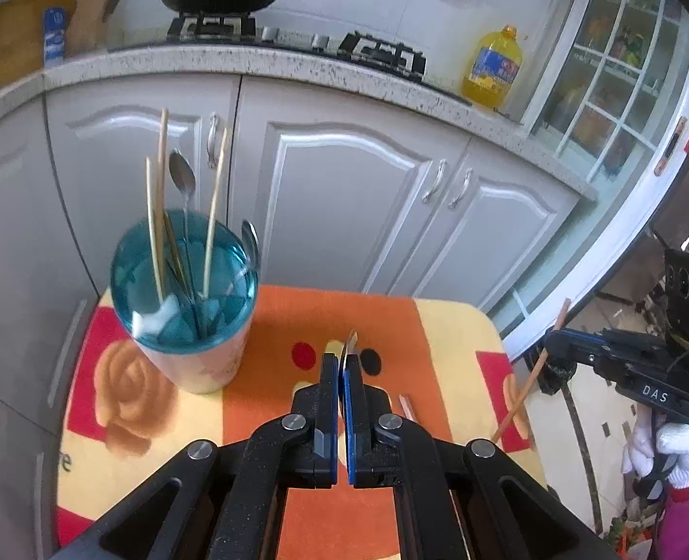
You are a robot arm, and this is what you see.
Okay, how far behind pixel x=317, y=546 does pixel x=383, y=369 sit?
0.156m
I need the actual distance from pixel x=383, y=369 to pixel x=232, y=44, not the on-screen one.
0.572m
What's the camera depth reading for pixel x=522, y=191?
0.622m
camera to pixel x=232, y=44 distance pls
0.375m
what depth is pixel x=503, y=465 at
0.057m
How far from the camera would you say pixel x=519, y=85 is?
0.845m
